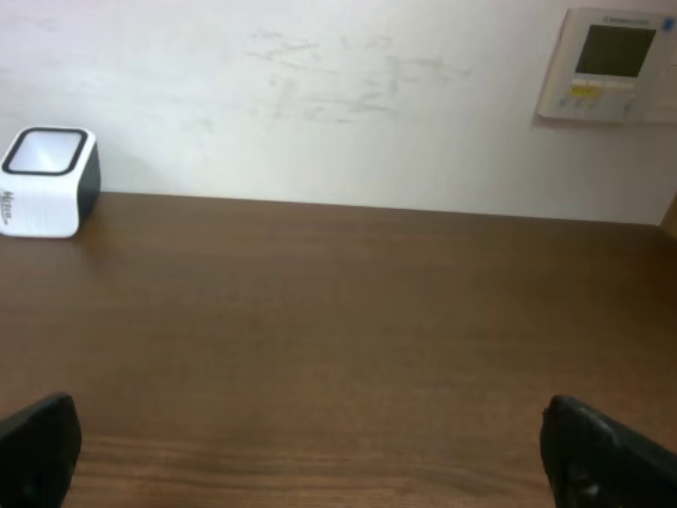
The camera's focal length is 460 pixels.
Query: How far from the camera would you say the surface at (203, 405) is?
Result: ~30.7 centimeters.
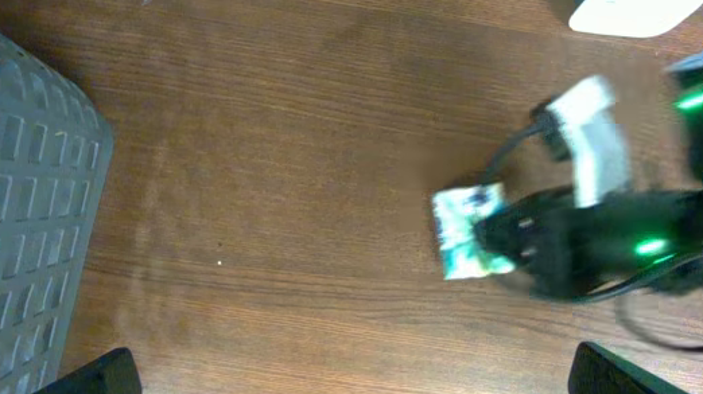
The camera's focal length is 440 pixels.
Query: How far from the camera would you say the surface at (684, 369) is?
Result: ~38.6 centimeters.
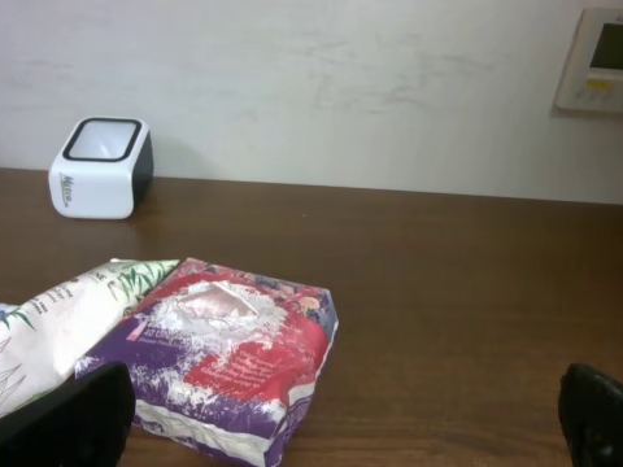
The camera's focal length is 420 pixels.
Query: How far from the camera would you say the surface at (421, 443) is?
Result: ~27.0 centimeters.
